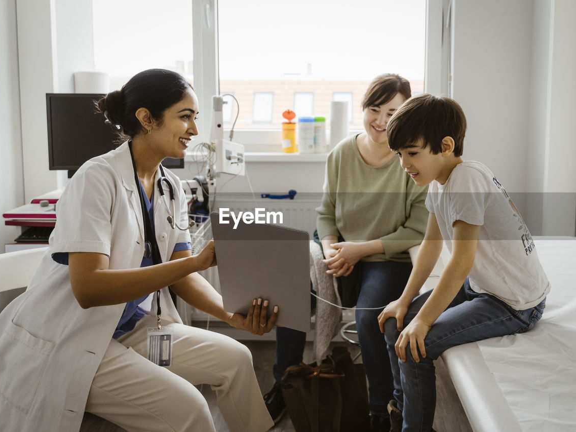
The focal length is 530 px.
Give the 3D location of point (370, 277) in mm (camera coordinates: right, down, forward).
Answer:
(292, 218, 1897)

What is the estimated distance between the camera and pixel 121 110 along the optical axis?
1.36m

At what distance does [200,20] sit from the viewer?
2636mm

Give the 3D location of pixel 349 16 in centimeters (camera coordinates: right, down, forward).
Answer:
(31, -100, 268)

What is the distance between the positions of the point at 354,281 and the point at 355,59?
128cm

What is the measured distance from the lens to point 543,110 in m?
2.18

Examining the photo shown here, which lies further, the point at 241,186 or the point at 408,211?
the point at 241,186

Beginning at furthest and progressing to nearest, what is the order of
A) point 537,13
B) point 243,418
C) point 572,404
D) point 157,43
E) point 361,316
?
point 157,43
point 537,13
point 361,316
point 243,418
point 572,404

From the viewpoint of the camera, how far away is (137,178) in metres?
1.34

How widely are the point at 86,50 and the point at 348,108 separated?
1.35 m

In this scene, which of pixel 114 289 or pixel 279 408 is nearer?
pixel 114 289

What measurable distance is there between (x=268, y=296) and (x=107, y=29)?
205 centimetres

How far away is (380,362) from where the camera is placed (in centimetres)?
177

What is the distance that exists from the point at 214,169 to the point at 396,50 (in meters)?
1.14

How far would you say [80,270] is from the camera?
45.1 inches

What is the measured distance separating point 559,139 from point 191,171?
1.59 metres

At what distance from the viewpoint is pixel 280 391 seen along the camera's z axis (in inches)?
76.7

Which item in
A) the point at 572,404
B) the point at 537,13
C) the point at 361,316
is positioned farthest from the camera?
the point at 537,13

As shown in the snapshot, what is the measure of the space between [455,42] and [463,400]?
1.78m

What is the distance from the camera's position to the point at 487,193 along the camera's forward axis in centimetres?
132

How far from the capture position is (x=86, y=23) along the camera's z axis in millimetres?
2723

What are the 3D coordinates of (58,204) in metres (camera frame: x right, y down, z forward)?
(-0.54, -0.03, 1.26)

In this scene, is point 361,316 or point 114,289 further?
point 361,316
